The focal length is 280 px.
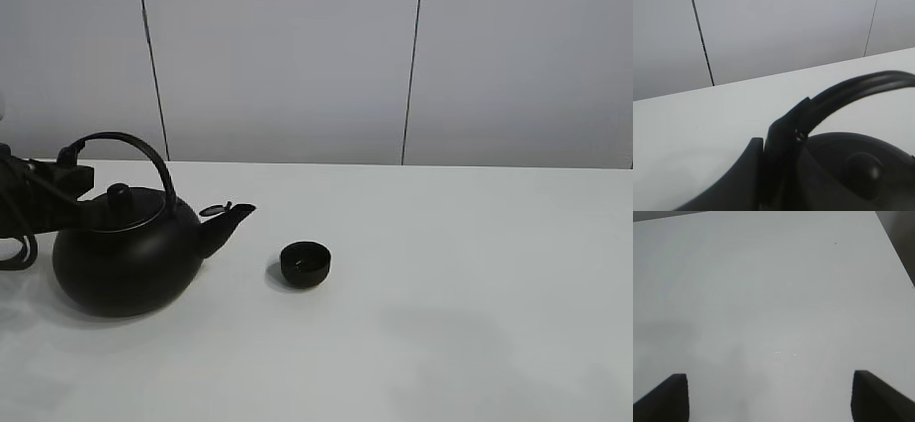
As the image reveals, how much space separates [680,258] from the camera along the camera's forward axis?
1.656 feet

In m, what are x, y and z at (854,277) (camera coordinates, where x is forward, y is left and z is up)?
(0.464, -0.131, 0.064)

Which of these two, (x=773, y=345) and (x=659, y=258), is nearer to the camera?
(x=773, y=345)

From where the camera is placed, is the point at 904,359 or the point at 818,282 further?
the point at 818,282

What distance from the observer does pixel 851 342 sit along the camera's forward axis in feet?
1.30

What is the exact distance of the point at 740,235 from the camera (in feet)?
1.76

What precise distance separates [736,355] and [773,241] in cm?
24.1

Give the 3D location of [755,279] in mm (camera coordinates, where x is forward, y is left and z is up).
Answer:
(468, 31, 62)

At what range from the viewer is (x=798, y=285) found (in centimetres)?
45.8

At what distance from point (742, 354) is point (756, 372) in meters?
0.03

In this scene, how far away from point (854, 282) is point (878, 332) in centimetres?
9.5

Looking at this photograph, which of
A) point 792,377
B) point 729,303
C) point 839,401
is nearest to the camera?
point 839,401

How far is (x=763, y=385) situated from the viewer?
362 millimetres

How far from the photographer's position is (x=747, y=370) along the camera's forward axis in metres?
0.38

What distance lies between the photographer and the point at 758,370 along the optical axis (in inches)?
14.74

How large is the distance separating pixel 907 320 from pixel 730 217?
380 mm

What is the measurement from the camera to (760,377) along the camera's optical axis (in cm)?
36.9

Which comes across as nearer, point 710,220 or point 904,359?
point 904,359

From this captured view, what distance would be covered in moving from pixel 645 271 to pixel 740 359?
0.25 m

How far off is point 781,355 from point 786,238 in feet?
0.80

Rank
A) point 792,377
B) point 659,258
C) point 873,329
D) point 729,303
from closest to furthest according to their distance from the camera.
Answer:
point 792,377
point 873,329
point 729,303
point 659,258

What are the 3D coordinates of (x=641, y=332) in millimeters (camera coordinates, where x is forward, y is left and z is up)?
(415, 199, -24)

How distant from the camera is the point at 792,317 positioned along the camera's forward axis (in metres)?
0.42
